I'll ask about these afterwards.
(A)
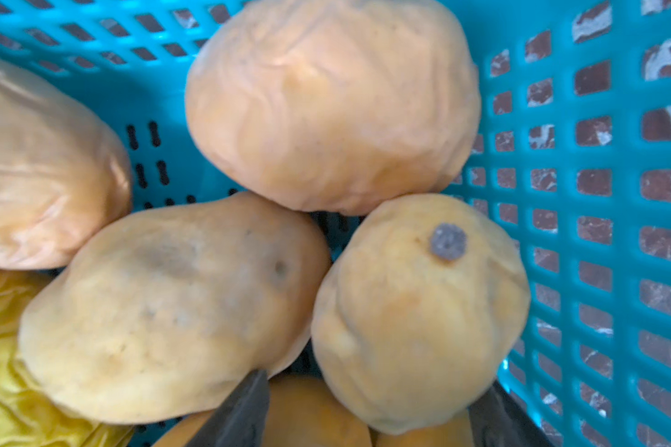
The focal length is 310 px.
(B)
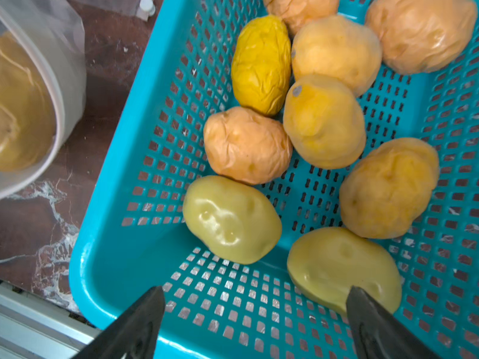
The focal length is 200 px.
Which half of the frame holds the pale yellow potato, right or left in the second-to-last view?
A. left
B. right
A
